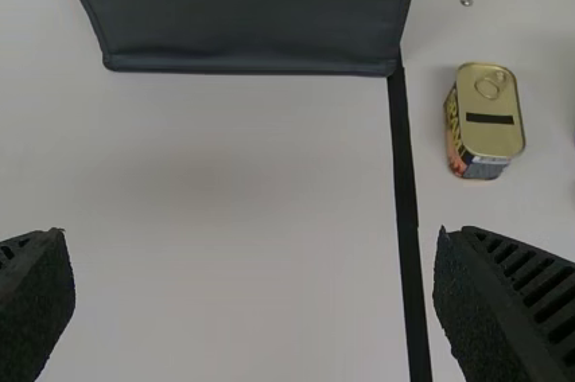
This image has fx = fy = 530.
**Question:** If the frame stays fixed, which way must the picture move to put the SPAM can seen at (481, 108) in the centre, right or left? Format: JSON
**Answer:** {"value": "left"}

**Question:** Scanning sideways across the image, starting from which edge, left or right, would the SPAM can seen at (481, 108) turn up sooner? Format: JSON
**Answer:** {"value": "right"}

